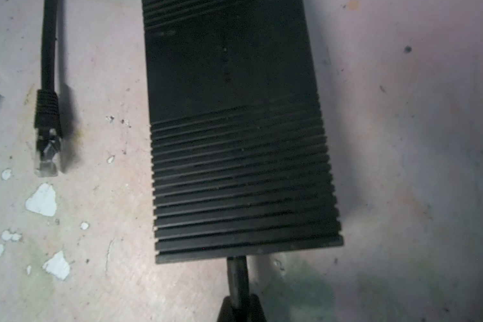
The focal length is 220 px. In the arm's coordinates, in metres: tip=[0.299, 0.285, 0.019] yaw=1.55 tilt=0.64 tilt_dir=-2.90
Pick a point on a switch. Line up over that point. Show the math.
Switch: at (235, 113)
Where the gripper would land: (238, 302)
Error right in the image ≈ 0.005 m
Error up in the image ≈ 0.072 m
Image right, in the arm's axes = (cos(yaw), sin(yaw)) = (cos(1.55), sin(1.55)) = (0.021, 1.000)
Image up, in the arm's axes = (-sin(yaw), cos(yaw)) = (-1.000, 0.021)
Move = error right × image right + error up × image up = 0.005 × (0.021, 1.000) + 0.072 × (-1.000, 0.021) = (-0.072, 0.007) m
New position = tip + move = (0.299, 0.285) + (-0.072, 0.007) = (0.227, 0.292) m
Length of the move = √((-0.072)² + 0.007²) = 0.072 m
Lined up before moving (within 0.02 m)? 0.072 ≥ 0.02, so no
